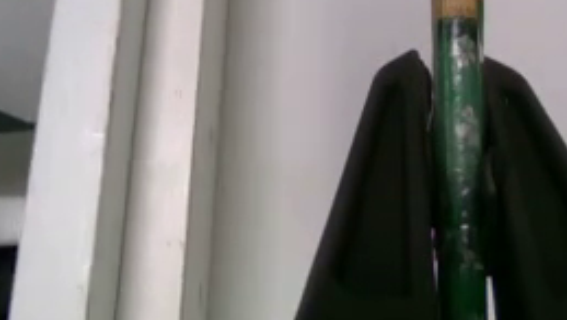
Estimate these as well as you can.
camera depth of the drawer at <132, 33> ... 22.8 cm
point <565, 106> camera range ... 38.5 cm
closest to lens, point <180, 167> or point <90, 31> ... point <90, 31>
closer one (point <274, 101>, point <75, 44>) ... point <75, 44>
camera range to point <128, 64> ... 22.3 cm
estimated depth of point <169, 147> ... 24.0 cm
